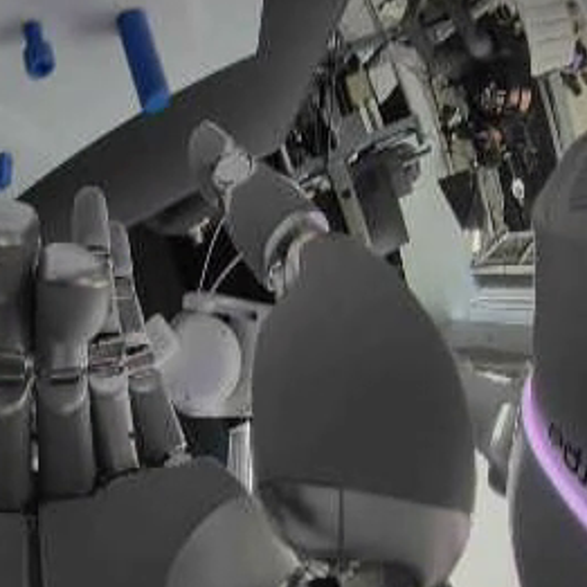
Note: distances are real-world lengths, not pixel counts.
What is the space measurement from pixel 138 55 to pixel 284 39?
16.4 centimetres

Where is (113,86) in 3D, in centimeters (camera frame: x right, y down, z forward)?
(-11.2, -11.4, 15.8)

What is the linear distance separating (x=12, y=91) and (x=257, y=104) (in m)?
0.289

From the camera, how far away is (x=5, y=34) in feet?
0.222

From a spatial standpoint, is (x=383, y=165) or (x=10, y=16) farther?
(x=383, y=165)

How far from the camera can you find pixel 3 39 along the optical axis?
0.224ft

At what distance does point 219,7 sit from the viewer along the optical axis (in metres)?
0.152

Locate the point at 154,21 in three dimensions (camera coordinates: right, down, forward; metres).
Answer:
(-0.068, -0.123, 0.129)

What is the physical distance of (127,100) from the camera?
0.185 m

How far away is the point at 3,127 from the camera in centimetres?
11.2

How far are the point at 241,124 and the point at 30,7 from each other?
33.6cm

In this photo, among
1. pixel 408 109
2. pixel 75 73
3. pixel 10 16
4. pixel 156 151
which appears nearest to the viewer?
pixel 10 16

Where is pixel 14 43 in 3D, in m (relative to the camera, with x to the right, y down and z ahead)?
(-0.113, -0.092, 0.075)

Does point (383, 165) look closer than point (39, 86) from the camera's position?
No

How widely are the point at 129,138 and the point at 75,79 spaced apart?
130 millimetres

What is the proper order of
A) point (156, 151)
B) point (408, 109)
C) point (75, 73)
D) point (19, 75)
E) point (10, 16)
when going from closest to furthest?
1. point (10, 16)
2. point (19, 75)
3. point (75, 73)
4. point (156, 151)
5. point (408, 109)

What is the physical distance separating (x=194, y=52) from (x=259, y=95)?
0.504 feet

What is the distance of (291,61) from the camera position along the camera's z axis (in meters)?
0.280

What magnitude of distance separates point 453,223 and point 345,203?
2904 mm

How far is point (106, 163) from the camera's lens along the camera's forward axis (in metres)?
0.269

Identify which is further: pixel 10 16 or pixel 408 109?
pixel 408 109

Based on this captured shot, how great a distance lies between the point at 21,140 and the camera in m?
0.135

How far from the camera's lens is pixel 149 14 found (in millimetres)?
122
